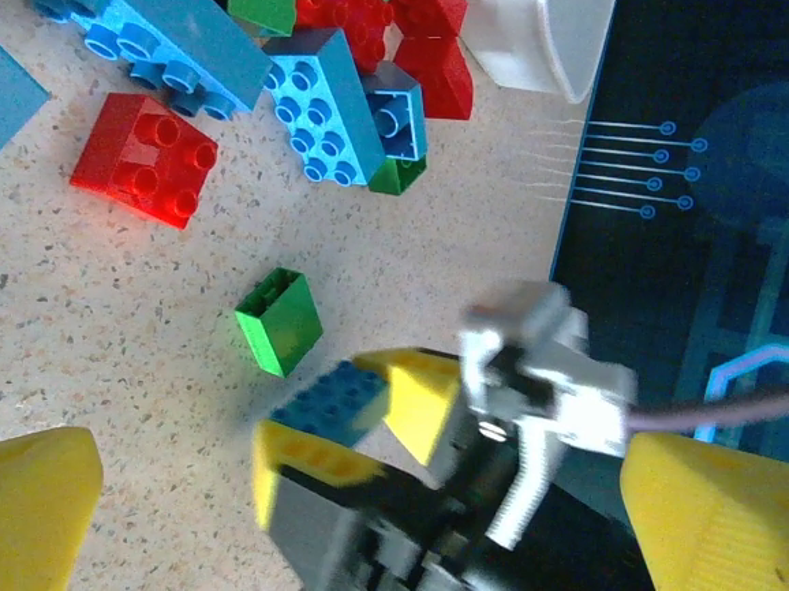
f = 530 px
- Which way should the end effector shift to line up with the blue brick at x=144, y=14, left or right?
- left
- Which way should the end effector shift to line up with the green brick at x=277, y=317, left or right?
- left
- What is the projected distance from the fingertips to the green brick at x=277, y=317 along the approach direction?
- 0.125 metres
- how far forward must the claw go to be level with the blue brick at x=144, y=14
- 0.079 metres
